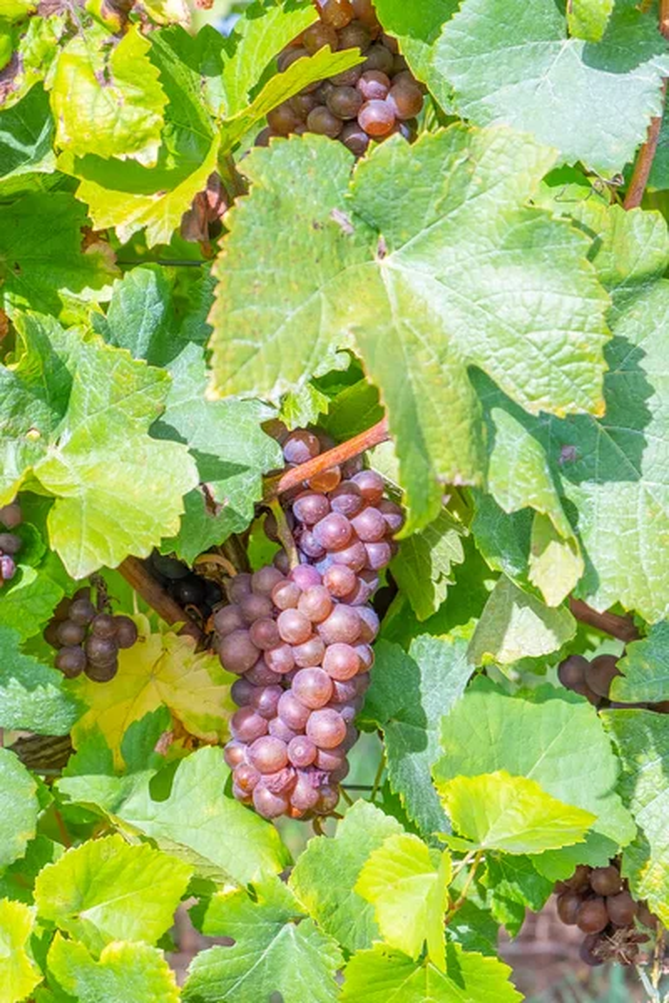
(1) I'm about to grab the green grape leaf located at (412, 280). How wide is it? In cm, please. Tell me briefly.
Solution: 14.3 cm
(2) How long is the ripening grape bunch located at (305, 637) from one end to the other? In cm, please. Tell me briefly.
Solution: It's about 14.9 cm long.
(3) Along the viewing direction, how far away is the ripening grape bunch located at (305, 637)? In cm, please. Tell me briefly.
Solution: The ripening grape bunch located at (305, 637) sits about 70.9 cm away.
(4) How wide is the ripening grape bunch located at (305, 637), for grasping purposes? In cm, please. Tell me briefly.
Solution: Just about 6.3 cm.
